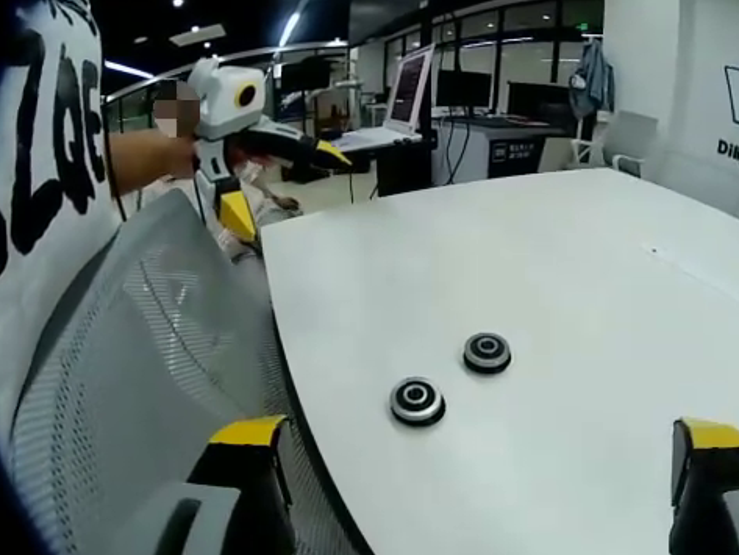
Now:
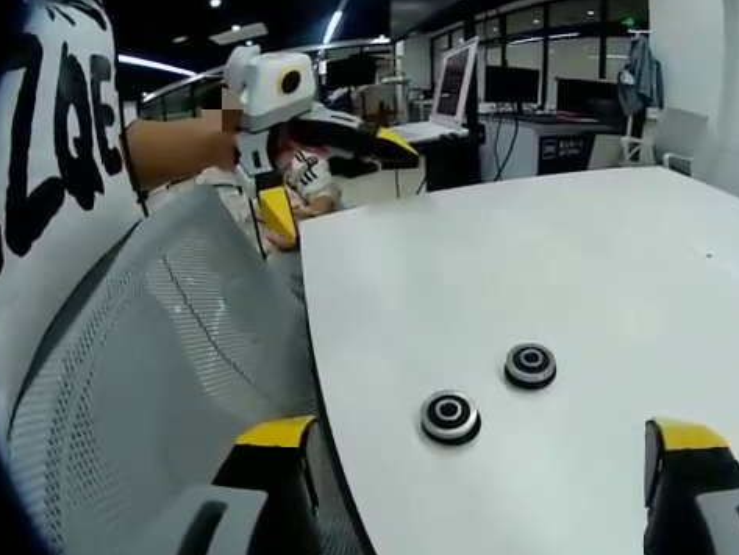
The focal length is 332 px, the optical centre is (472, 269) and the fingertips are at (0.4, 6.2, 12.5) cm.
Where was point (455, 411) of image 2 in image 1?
[421, 396]
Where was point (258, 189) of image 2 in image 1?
[219, 194]
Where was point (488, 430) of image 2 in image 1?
[452, 413]
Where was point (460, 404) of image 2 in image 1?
[425, 389]
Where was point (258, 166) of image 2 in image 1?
[217, 172]
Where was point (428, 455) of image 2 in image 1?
[399, 436]
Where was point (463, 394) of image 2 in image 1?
[427, 380]
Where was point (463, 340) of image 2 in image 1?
[423, 332]
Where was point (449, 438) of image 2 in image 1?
[417, 421]
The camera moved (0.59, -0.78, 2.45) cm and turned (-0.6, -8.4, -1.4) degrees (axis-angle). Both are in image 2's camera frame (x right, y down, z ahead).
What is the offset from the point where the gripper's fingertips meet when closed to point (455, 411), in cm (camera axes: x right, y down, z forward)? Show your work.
In image 1: (421, 396)
Lens distortion: too large to triangulate
Estimated depth ≈ 22.4 cm
Right of the camera ≈ -1.2 cm
Down from the camera ≈ 10.3 cm
From the fingertips = (right, down, depth) - fingertips = (-1.2, 10.3, 22.4) - (0.4, 6.2, 12.5) = (-1.6, 4.1, 9.9) cm
Is that point where the fingertips would close? no
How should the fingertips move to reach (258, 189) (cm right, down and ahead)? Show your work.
In image 1: (219, 194)
Lens distortion: too large to triangulate
Estimated depth ≈ 21.7 cm
Right of the camera ≈ -16.9 cm
Down from the camera ≈ -6.2 cm
From the fingertips = (right, down, depth) - fingertips = (-16.9, -6.2, 21.7) - (0.4, 6.2, 12.5) = (-17.3, -12.4, 9.2) cm
Is that point where the fingertips would close? no
